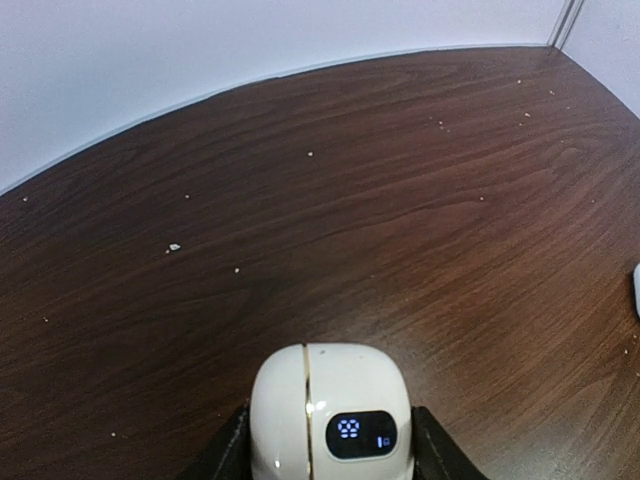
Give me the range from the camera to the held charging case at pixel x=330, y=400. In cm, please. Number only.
7.6
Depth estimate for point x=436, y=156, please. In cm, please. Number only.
29.3
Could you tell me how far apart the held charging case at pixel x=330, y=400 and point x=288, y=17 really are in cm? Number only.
38.2
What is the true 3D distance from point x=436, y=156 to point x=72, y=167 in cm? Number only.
37.1
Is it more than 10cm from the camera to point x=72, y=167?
yes
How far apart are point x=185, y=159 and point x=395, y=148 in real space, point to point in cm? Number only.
19.3
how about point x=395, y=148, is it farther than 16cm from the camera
yes
